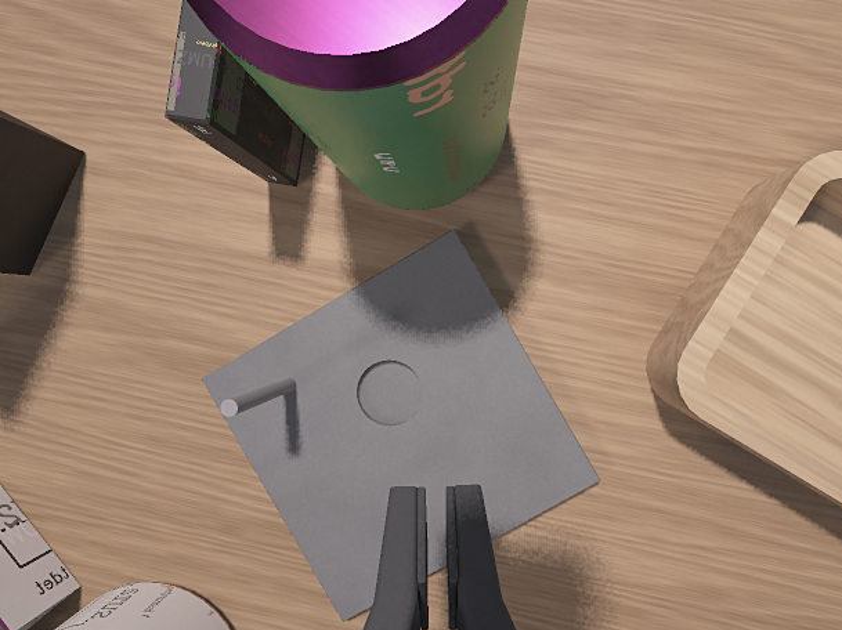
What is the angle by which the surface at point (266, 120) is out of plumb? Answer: About 0°.
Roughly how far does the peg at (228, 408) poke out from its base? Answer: About 5.2 cm.
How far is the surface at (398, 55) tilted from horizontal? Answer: About 45°.
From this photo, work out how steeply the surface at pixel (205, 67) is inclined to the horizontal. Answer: About 0°.
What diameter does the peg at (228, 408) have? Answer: About 0.5 cm.
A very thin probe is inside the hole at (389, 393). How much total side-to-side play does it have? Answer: About 2.4 cm.
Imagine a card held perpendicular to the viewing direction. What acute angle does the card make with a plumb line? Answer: About 85°.
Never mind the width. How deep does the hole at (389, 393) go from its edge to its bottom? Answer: About 0.4 cm.
